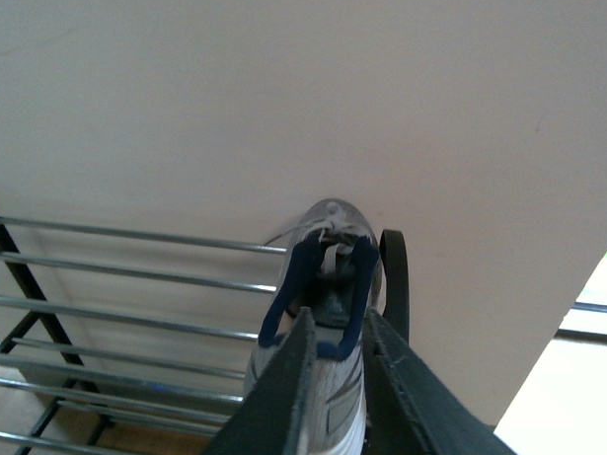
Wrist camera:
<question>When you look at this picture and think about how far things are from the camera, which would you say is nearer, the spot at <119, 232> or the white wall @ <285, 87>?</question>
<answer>white wall @ <285, 87></answer>
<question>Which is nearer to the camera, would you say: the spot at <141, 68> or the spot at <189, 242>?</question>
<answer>spot at <141, 68></answer>
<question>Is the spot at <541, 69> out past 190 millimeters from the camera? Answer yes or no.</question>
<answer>Yes.</answer>
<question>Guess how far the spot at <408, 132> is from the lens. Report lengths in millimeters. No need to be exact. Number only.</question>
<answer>350</answer>
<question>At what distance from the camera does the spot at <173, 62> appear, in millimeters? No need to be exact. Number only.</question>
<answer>335</answer>
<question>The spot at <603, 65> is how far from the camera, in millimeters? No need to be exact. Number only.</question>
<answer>306</answer>
